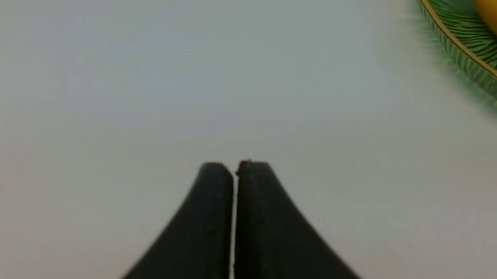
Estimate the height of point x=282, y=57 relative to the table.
Its height is 0.000 m.
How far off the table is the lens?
It's 0.240 m up.
